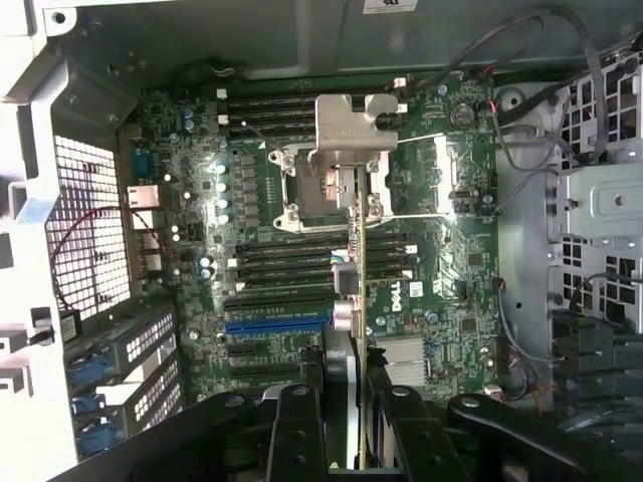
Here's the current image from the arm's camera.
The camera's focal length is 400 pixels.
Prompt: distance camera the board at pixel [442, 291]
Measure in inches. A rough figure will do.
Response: around 14 in

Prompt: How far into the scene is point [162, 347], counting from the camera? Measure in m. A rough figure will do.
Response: around 0.31 m

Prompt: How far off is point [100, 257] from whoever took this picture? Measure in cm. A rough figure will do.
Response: around 27 cm

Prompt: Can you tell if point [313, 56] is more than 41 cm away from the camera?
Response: no

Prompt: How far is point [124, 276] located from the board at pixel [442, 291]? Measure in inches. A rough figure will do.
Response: around 10 in

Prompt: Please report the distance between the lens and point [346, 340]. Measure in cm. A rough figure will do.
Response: around 15 cm

